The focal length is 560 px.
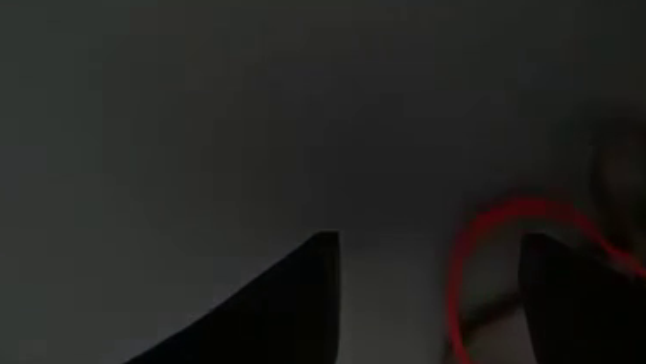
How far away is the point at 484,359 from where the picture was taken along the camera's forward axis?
12.0 centimetres

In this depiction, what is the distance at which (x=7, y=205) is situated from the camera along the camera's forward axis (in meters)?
0.124

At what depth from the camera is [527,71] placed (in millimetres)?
97

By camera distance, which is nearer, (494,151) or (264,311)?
(264,311)

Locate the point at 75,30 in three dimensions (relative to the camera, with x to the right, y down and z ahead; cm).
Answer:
(-4.5, -2.8, 10.8)

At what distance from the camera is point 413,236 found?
11.2 cm

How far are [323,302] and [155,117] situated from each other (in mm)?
52

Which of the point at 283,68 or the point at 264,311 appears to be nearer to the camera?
the point at 264,311

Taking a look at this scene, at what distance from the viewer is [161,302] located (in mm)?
127

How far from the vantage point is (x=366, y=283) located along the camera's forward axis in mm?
118

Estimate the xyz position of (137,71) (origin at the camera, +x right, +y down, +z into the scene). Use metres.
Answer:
(-0.034, -0.021, 0.109)

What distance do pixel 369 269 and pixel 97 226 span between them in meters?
0.057

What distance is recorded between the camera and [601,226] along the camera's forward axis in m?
0.105

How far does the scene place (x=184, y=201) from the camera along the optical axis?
0.385 ft

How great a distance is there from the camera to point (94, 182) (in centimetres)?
11.9

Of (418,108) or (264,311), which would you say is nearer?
(264,311)

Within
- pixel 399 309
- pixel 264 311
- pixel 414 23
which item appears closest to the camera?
pixel 264 311

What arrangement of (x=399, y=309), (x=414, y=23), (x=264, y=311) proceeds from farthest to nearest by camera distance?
(x=399, y=309) → (x=414, y=23) → (x=264, y=311)

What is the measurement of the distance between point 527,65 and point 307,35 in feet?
0.131

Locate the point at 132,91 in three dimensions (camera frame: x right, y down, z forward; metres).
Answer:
(-0.036, -0.017, 0.110)

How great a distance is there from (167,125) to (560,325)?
79 mm

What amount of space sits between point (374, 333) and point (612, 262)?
0.168ft

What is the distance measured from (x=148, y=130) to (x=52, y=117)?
0.062 feet
